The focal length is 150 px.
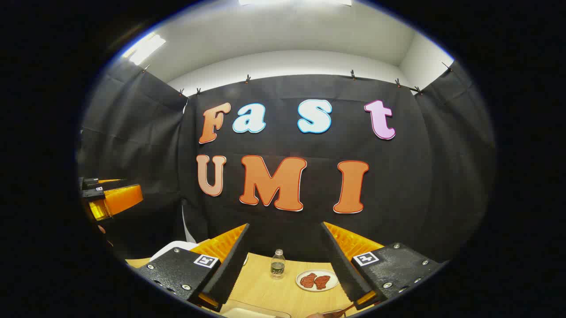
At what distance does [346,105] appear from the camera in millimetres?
670

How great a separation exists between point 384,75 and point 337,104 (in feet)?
2.130

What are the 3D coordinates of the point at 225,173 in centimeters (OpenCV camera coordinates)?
(-34.3, 8.2, 76.5)

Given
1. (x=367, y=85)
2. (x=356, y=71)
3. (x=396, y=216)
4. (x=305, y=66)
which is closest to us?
(x=396, y=216)

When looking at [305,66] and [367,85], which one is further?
[305,66]

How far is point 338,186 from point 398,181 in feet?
1.151

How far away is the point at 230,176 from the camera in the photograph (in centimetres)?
75.6

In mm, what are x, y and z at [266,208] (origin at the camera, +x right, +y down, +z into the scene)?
(-93, 278, 698)

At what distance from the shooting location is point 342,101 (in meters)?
0.677

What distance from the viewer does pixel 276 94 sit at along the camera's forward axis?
0.764 meters

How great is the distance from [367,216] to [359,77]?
954mm

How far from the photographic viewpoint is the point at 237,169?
0.751 metres

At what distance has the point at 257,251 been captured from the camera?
26.84 inches

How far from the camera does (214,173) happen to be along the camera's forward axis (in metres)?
0.776

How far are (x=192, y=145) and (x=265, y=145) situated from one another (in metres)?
0.568

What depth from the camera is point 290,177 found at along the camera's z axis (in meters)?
0.684

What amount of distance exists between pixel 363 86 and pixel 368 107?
0.617 feet

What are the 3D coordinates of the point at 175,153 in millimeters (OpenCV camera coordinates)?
(-769, -67, 778)

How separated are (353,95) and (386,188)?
61.0 centimetres

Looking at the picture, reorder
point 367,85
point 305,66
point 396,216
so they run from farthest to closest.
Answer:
point 305,66
point 367,85
point 396,216

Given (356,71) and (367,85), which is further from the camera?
(356,71)

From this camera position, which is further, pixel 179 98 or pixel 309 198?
pixel 179 98

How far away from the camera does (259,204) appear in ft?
2.321
